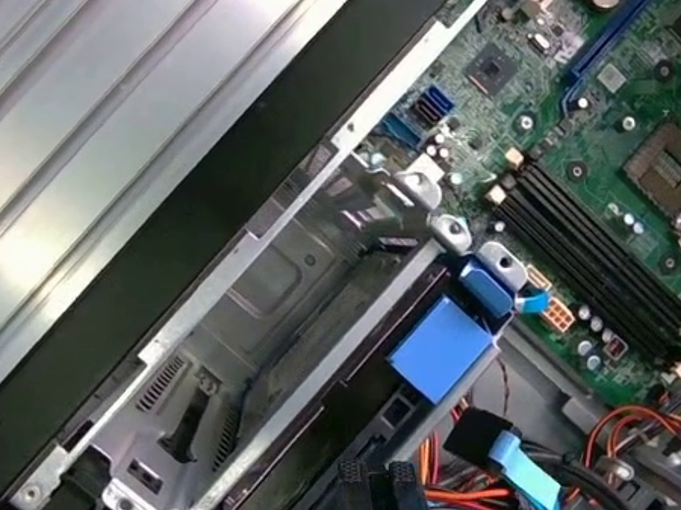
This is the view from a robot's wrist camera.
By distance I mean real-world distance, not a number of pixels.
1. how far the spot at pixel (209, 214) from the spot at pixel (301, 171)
27 millimeters
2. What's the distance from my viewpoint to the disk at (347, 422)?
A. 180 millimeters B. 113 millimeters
A. 180 millimeters
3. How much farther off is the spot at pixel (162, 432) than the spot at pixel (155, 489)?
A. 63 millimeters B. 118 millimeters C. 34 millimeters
C. 34 millimeters
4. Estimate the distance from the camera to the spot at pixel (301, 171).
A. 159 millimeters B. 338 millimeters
A. 159 millimeters
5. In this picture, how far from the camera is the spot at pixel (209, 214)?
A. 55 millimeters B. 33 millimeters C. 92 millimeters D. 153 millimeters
D. 153 millimeters
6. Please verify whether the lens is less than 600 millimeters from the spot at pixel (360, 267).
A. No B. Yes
B. Yes
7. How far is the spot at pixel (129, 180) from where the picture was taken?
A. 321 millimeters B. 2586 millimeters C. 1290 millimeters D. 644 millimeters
A. 321 millimeters
